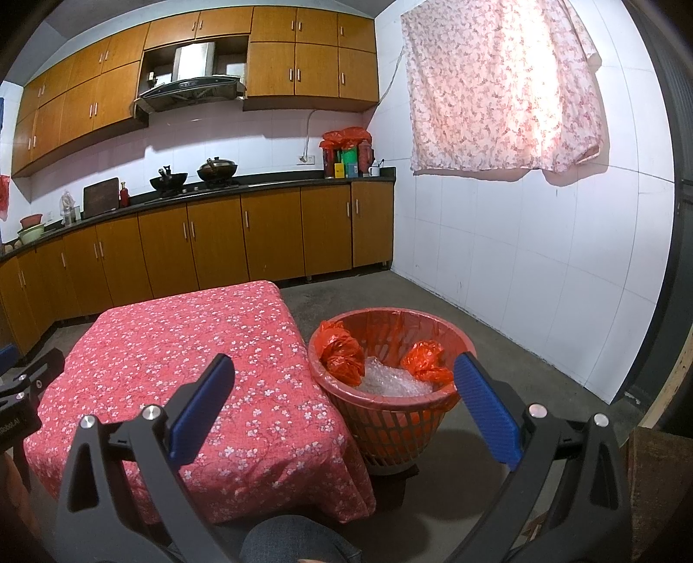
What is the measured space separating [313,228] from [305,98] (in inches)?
43.82

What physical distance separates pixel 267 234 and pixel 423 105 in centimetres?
140.7

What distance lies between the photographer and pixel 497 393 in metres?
0.07

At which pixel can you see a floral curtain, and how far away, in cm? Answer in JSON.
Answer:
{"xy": [498, 87], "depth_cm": 88.6}

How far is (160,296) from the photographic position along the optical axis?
1583 millimetres

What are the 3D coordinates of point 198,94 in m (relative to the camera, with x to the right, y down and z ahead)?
(-1.144, -1.466, 1.442)

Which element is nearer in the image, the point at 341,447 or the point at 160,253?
the point at 341,447

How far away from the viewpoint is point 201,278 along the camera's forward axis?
5.524 feet

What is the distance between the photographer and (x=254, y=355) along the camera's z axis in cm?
40.6

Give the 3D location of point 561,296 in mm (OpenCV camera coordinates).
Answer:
(962, 62, 888)

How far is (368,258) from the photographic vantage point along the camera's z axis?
215.4 centimetres

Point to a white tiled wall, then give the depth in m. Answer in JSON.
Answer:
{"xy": [520, 269], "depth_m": 1.100}

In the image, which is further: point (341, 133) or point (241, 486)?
point (341, 133)

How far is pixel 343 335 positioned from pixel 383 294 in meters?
1.49

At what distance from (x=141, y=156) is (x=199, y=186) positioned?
0.77 m

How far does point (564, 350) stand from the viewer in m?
0.88

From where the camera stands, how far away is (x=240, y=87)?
4.996ft

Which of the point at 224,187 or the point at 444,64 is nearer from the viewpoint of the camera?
the point at 444,64

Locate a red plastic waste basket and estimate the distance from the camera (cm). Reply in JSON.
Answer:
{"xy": [390, 425], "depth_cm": 33.5}

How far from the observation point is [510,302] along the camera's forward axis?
3.901ft
